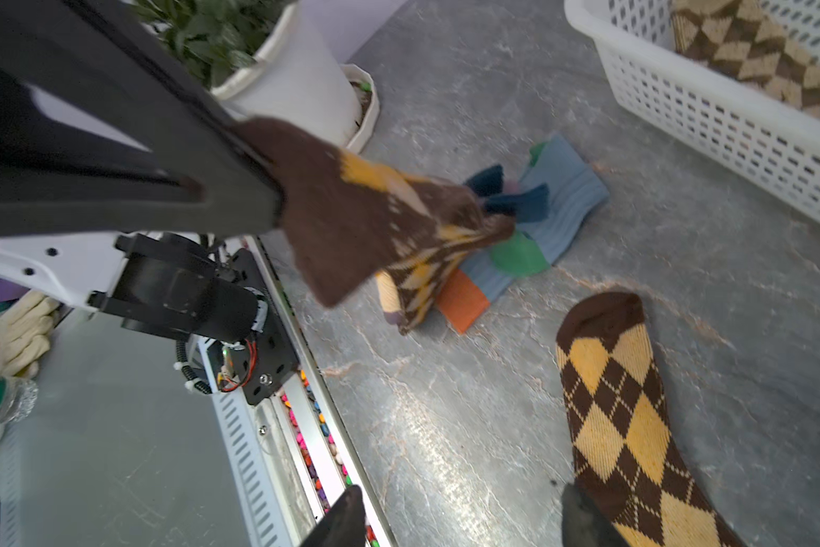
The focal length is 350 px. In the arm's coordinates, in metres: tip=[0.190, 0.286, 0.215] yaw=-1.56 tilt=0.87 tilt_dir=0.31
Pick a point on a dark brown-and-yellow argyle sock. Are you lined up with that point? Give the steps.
Dark brown-and-yellow argyle sock: at (631, 471)
Spot straight below the gripper: (549, 470)
Offset right in the picture ≈ 0.058 m
Offset up in the picture ≈ 0.000 m
Picture right, in the arm's axes = (cos(yaw), sin(yaw)) = (cos(-1.56), sin(-1.56)) = (0.011, -1.000)
Picture up, in the arm's axes = (-sin(yaw), cos(yaw)) = (1.000, 0.011)
Move = offset right × picture right + offset up × picture up = 0.058 × (0.011, -1.000) + 0.000 × (1.000, 0.011) = (0.001, -0.058) m
Goal = tip + move = (0.190, 0.286) + (0.001, -0.058) = (0.191, 0.228) m
Length of the move = √(0.001² + (-0.058)²) = 0.058 m
Lined up (within 0.02 m)? 0.058 ≥ 0.02, so no
